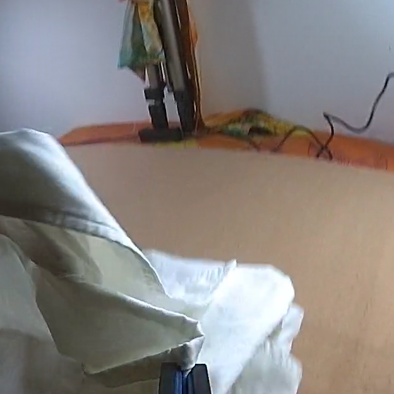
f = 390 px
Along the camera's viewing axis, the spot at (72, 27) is 614mm out.
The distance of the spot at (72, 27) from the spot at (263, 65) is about 338mm.
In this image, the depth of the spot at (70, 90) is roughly 707mm.
